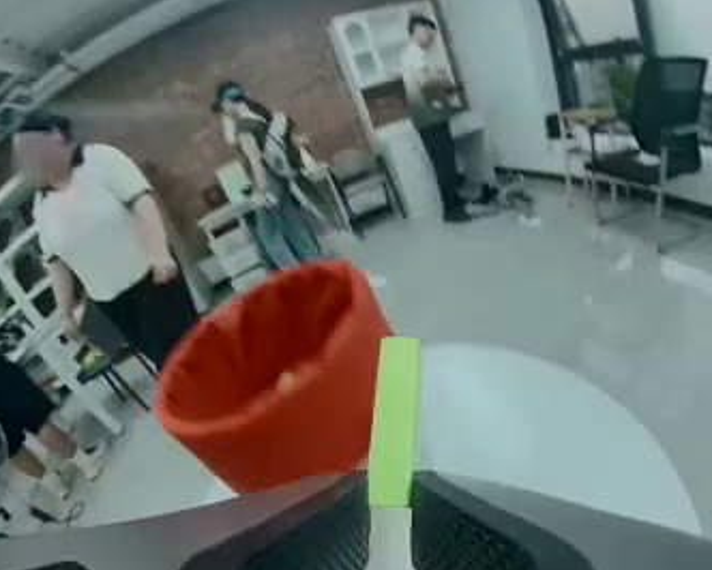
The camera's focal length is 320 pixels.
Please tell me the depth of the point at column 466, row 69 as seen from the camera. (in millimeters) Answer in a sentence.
The z-distance from the camera to the point at column 466, row 69 is 2855 millimeters.
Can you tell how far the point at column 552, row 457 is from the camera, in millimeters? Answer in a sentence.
The distance from the camera to the point at column 552, row 457 is 228 millimeters.
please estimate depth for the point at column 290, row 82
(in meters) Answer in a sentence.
The distance from the camera to the point at column 290, row 82 is 2.738 meters.
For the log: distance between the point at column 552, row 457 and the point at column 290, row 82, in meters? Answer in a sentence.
The point at column 290, row 82 lies at a distance from the point at column 552, row 457 of about 3.302 meters.
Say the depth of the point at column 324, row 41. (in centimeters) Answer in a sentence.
The depth of the point at column 324, row 41 is 266.4 centimeters.
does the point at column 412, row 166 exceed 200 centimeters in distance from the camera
yep
